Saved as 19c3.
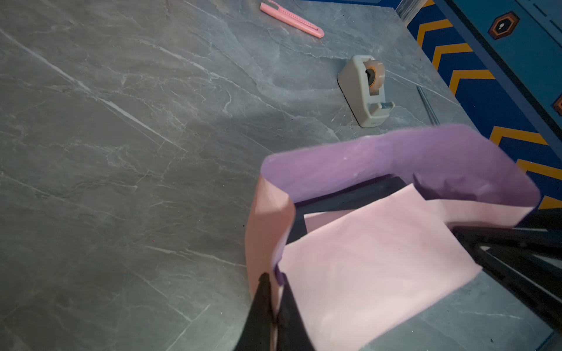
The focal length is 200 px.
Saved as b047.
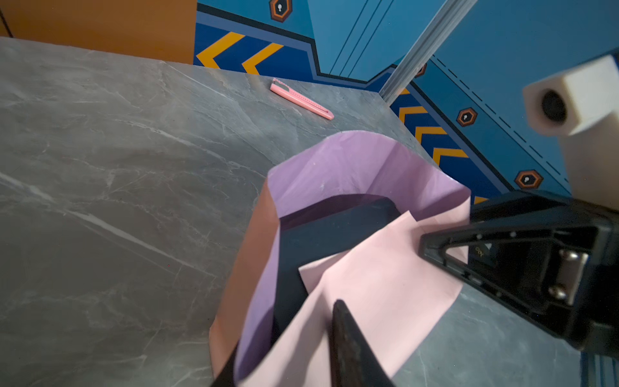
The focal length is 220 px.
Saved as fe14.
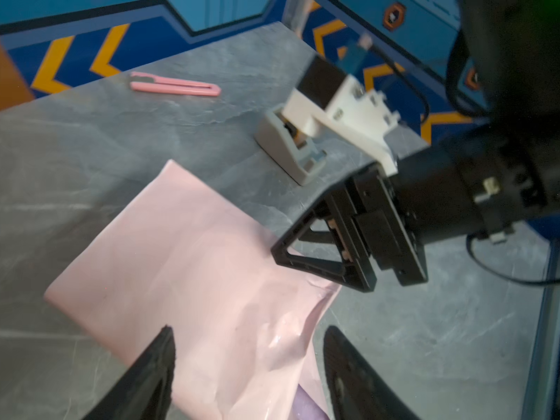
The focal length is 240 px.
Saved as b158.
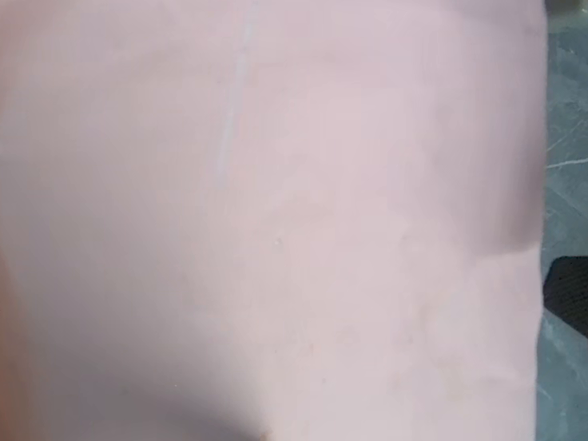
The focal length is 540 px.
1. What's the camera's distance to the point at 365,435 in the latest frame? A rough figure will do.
11cm
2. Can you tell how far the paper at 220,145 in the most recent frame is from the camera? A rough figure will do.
8cm
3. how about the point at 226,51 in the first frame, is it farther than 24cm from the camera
yes
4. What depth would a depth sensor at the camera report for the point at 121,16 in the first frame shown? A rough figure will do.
32cm
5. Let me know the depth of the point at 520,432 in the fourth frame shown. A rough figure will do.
15cm
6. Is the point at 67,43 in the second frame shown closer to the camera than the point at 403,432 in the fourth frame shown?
no
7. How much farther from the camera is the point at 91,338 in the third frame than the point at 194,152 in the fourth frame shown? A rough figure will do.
13cm
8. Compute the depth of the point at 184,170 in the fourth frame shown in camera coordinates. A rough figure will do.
7cm
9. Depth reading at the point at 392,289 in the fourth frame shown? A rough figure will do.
11cm
